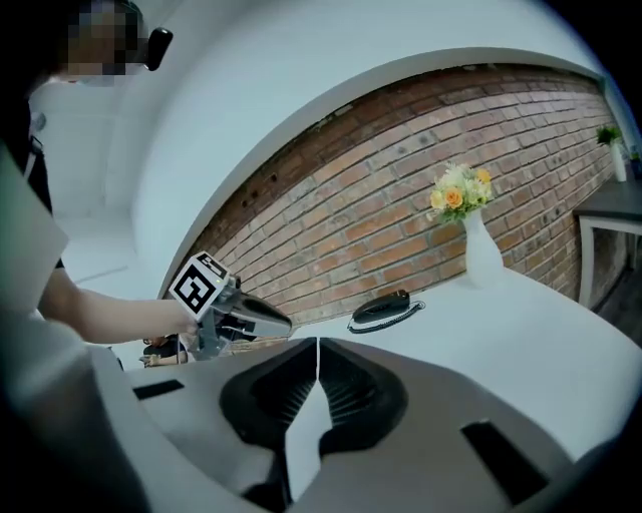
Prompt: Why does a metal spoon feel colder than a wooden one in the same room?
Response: Metal conducts heat away from your hand faster than wood does.

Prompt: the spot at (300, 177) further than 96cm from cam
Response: no

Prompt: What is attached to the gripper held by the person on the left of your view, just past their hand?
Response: A black-and-white square marker

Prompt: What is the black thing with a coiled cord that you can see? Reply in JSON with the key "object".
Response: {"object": "telephone"}

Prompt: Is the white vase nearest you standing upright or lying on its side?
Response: Standing upright

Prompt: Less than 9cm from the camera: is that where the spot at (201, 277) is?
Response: no

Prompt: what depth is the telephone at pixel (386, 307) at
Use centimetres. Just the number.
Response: 40.4

